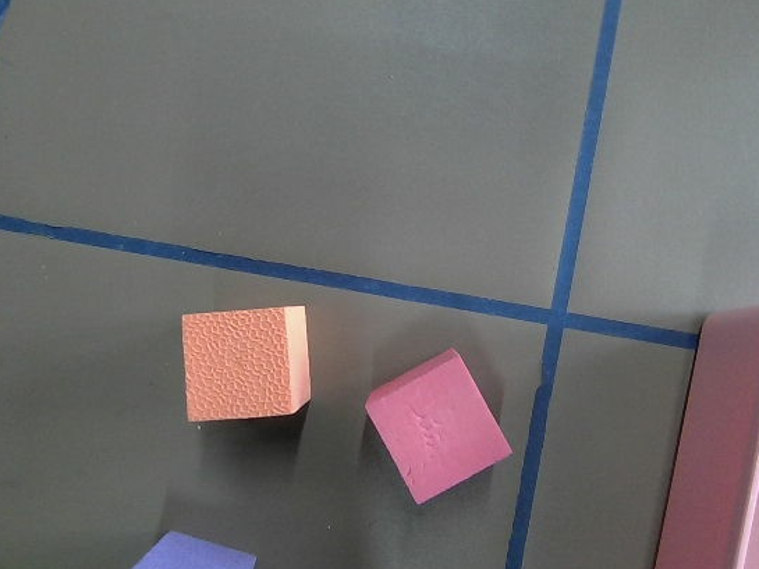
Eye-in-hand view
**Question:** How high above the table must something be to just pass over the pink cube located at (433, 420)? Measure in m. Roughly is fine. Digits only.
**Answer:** 0.06

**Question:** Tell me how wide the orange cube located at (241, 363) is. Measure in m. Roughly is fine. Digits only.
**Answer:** 0.07

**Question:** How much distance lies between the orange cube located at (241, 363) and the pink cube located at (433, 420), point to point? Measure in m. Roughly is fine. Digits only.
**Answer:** 0.11

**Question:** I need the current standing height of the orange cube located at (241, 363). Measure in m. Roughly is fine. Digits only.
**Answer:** 0.06

